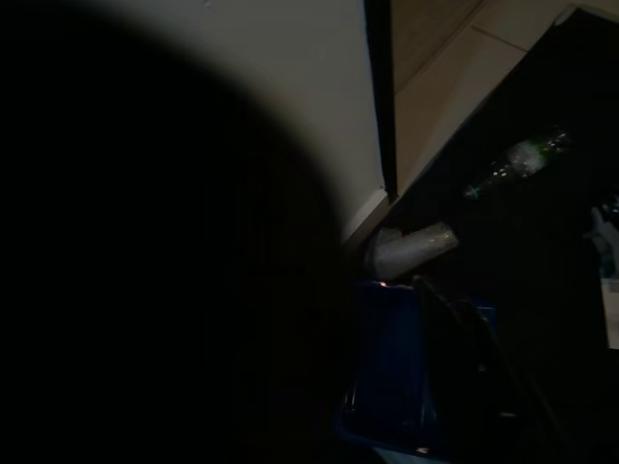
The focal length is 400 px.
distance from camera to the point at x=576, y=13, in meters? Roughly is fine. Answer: 0.77 m
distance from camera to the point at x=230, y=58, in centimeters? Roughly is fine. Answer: 25 cm
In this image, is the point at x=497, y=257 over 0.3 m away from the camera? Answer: Yes
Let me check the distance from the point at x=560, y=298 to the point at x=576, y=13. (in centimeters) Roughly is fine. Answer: 57 cm
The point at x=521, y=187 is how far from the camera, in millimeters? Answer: 665 mm
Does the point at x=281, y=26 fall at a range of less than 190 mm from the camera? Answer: No
